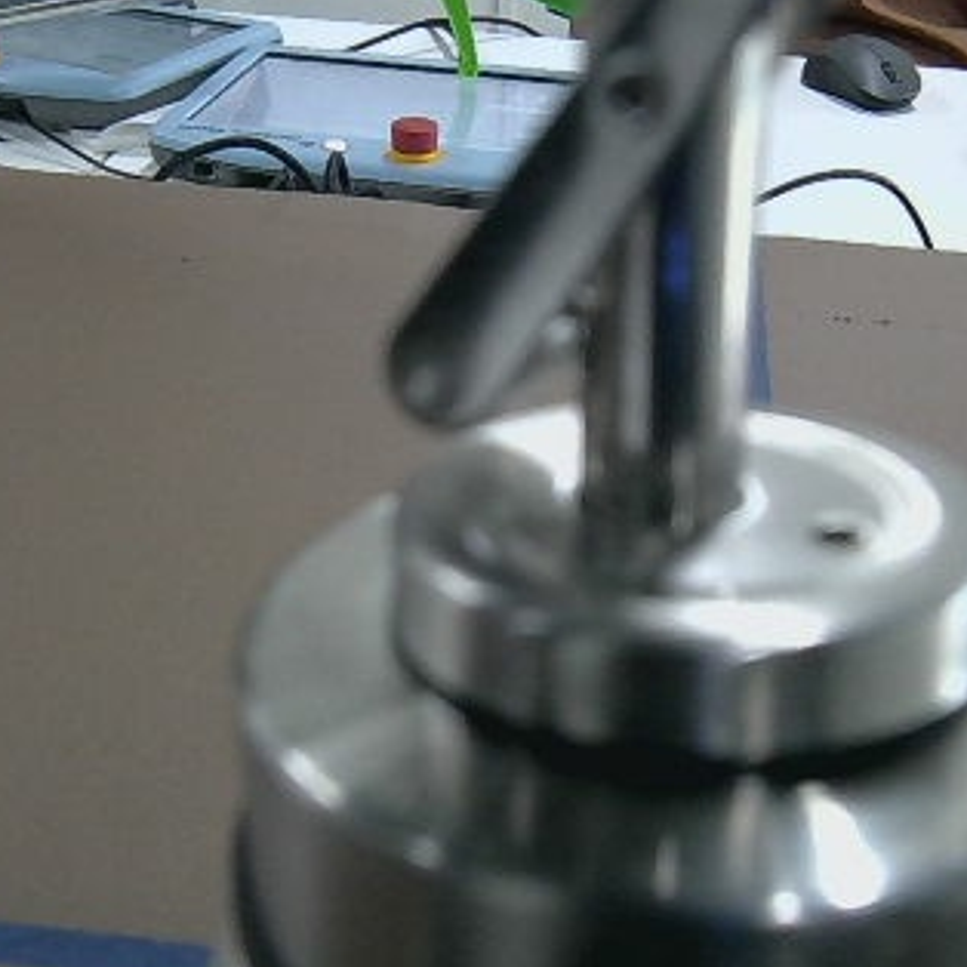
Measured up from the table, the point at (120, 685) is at 0.0 cm.
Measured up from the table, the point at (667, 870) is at 10.6 cm.
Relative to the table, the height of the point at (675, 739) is 11.3 cm.
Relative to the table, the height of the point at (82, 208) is 0.0 cm.
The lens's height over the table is 21.9 cm.
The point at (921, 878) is 10.4 cm above the table.
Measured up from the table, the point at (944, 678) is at 11.4 cm.
